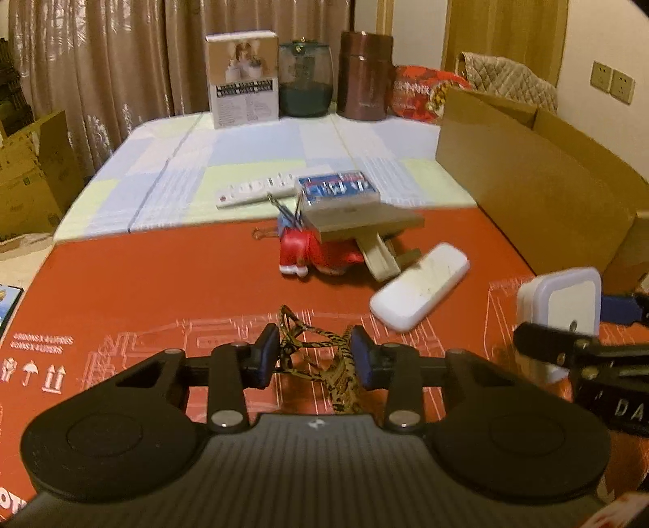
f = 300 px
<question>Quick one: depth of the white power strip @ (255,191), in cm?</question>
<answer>I'd say 33.9 centimeters.</answer>
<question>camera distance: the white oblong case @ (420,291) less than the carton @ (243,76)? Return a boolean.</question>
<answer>true</answer>
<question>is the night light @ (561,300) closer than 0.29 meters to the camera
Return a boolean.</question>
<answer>true</answer>
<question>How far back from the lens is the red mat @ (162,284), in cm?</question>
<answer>Close to 24.7 centimeters.</answer>
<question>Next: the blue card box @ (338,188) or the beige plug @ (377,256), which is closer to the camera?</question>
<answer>That would be the beige plug.</answer>
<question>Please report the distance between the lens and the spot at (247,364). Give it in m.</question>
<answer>I'd estimate 0.103 meters.</answer>
